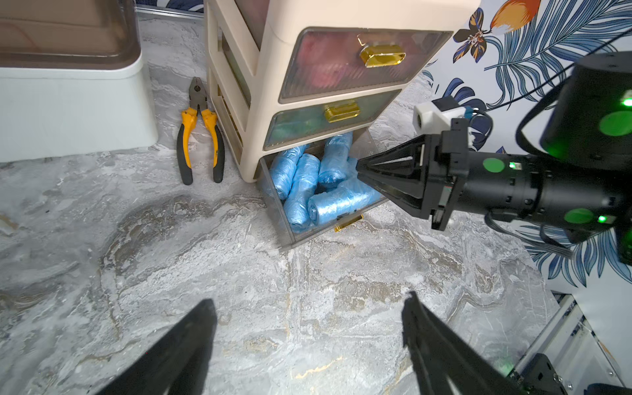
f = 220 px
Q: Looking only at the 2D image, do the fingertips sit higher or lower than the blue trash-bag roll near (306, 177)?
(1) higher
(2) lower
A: 2
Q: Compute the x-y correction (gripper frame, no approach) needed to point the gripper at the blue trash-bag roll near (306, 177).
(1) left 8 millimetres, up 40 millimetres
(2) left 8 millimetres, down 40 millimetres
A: 2
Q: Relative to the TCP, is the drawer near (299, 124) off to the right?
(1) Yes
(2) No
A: 2
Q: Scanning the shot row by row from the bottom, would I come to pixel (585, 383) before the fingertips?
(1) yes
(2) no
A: 1
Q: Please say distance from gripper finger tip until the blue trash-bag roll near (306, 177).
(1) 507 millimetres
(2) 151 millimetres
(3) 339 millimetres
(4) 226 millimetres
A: 4
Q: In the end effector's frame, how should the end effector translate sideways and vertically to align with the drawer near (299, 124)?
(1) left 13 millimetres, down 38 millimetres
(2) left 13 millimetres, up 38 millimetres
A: 2
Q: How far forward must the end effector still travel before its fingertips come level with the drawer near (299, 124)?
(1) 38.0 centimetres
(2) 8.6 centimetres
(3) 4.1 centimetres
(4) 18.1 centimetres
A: 4
